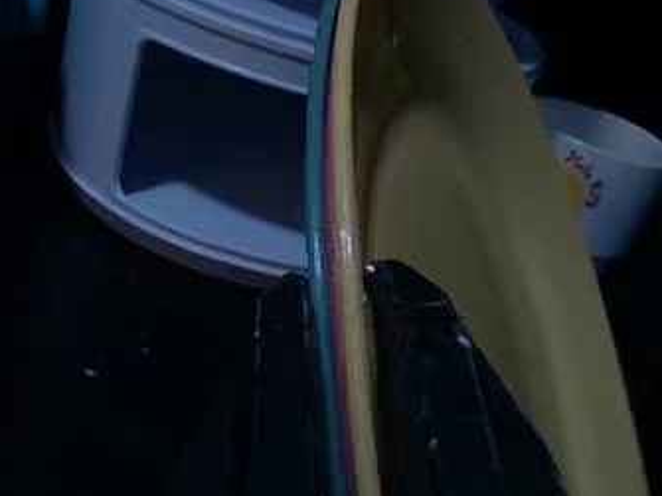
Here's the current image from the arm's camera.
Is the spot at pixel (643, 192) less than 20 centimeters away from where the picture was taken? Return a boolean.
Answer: False
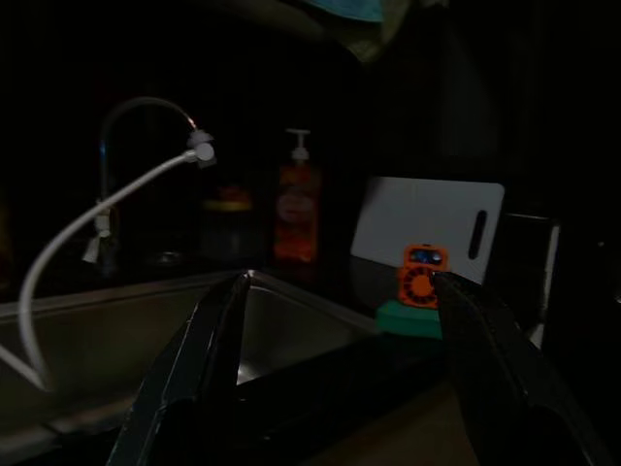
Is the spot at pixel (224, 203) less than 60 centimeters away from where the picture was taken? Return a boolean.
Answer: False
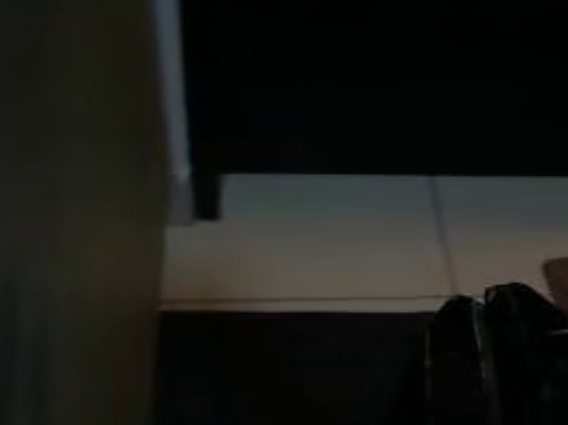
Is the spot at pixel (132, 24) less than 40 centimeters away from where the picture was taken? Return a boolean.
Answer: False
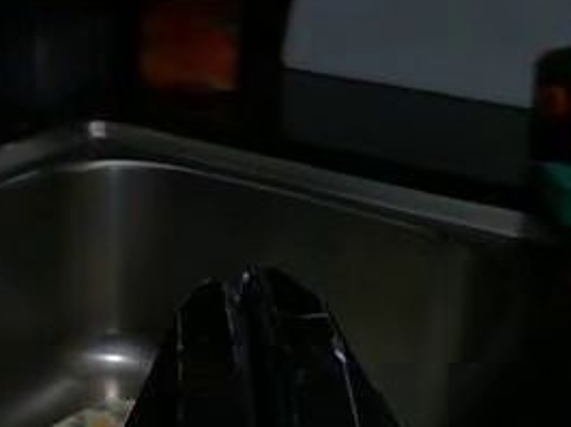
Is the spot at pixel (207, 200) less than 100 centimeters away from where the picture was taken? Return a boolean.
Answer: True
